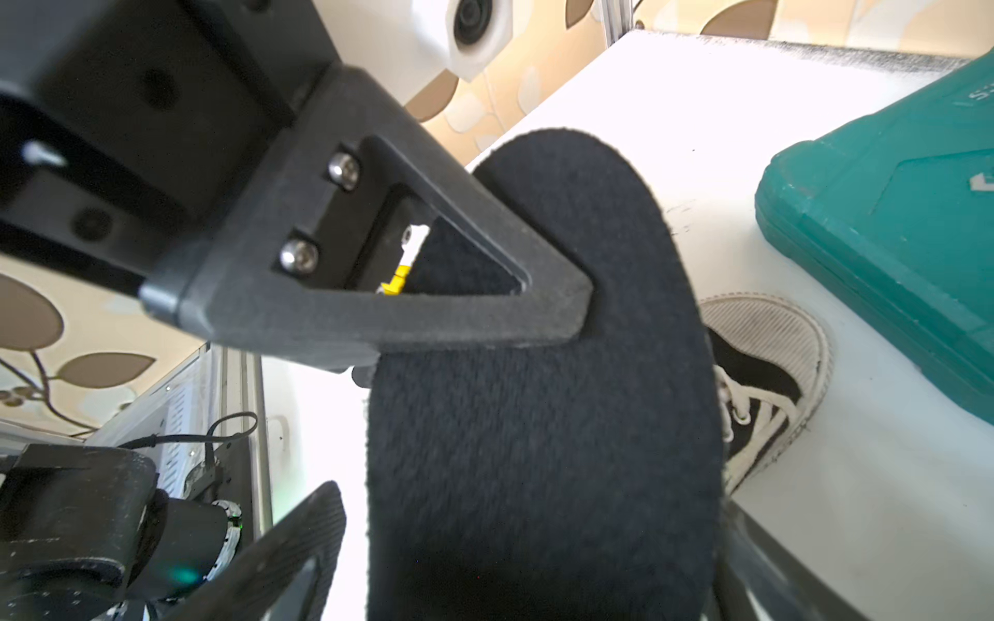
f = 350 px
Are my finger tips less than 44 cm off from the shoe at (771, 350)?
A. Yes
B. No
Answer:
A
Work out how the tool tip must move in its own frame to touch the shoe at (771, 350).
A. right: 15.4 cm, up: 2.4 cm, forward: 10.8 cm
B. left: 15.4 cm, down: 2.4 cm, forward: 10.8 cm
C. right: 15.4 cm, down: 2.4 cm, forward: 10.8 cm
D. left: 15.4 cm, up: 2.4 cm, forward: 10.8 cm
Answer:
C
